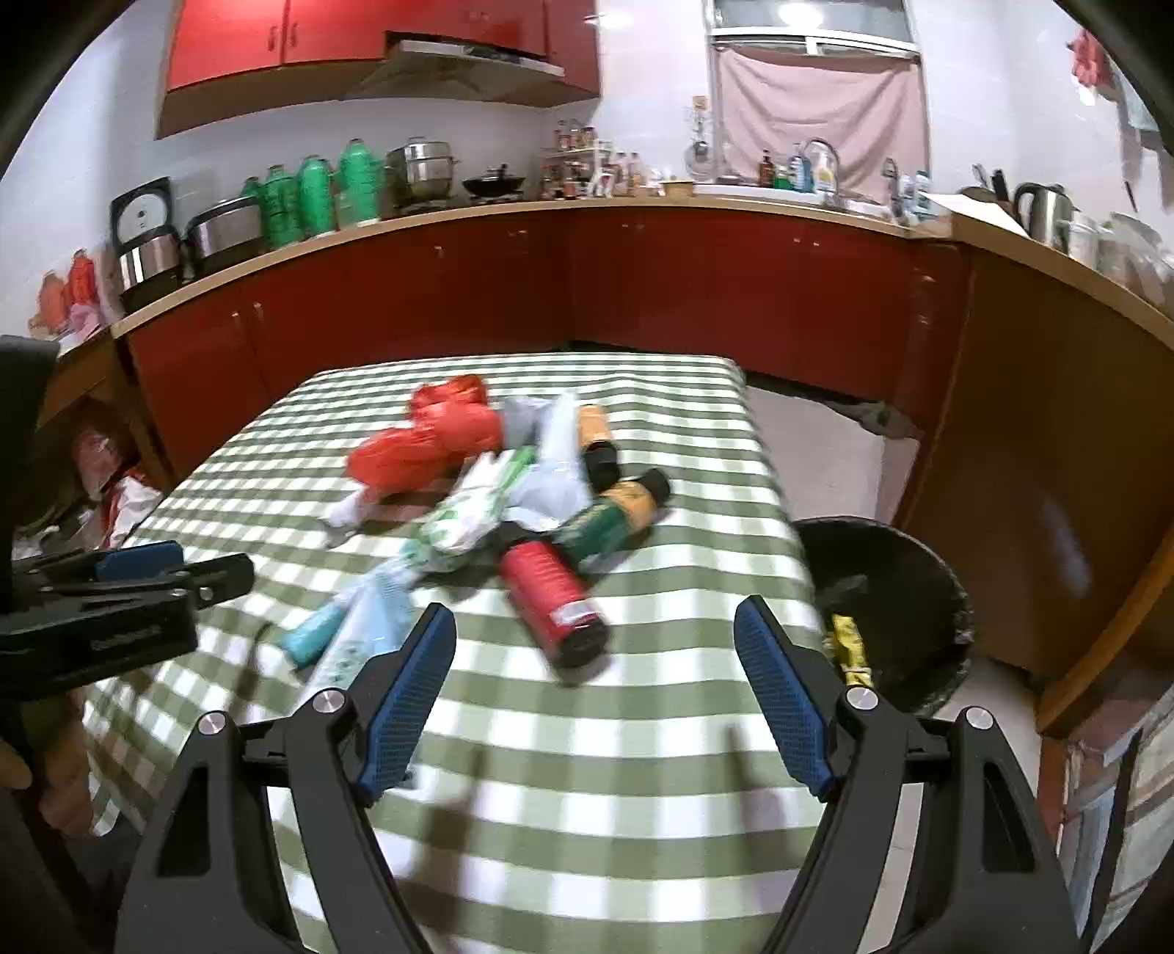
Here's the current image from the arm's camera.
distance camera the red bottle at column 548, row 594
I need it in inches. 6.3 inches.
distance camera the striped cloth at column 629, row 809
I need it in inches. 4.4 inches.
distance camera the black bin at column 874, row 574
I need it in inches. 14.4 inches.
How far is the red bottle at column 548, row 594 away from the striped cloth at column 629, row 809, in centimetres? 8.1 centimetres.
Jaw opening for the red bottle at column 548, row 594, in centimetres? 2.5 centimetres.
